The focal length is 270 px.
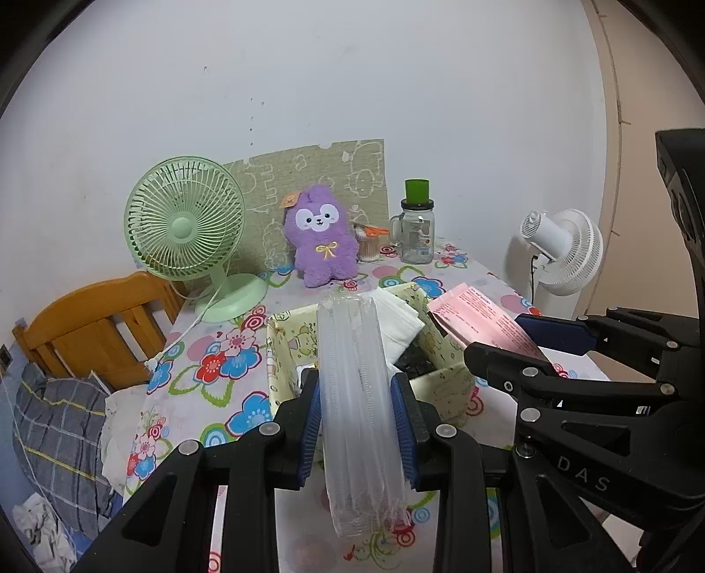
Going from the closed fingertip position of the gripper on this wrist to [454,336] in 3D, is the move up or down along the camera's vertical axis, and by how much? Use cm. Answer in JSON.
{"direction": "up", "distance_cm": 1.9}

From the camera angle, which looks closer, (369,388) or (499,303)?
(369,388)

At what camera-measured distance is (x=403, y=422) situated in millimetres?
89

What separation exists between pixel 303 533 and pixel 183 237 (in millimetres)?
425

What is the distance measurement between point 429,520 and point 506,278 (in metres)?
0.918

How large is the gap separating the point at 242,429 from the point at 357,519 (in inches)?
10.73

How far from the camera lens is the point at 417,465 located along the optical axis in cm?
6.9

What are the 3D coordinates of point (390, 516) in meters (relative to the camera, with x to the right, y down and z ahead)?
(0.013, 0.076, 0.077)

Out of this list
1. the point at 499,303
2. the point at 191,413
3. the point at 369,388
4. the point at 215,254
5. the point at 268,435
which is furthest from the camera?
the point at 499,303

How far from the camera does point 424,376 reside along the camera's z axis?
0.221m

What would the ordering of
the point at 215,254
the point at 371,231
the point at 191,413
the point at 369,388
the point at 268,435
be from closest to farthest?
the point at 268,435
the point at 369,388
the point at 191,413
the point at 215,254
the point at 371,231

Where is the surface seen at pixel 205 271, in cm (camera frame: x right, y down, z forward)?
(-26.5, -6.5, 42.7)

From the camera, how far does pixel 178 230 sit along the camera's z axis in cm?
34.0

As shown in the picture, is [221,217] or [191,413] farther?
[221,217]

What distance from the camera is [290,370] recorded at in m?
0.319

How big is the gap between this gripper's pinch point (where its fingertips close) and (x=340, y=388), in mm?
26

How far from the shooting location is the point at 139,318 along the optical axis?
580mm

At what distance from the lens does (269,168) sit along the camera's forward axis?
532 mm

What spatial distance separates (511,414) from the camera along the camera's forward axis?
271mm

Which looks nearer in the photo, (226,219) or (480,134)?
(226,219)

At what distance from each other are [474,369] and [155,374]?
0.497 meters

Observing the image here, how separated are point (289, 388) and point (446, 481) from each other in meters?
0.235

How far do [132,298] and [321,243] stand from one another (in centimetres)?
53.5

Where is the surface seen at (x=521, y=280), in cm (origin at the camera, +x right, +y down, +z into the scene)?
(65.7, -11.0, 92.2)

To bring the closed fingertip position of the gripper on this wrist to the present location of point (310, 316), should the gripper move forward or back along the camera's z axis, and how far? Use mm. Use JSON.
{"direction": "forward", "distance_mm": 196}

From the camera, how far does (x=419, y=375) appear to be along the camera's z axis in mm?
291

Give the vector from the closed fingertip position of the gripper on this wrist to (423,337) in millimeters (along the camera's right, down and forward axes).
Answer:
(88, 3, 210)
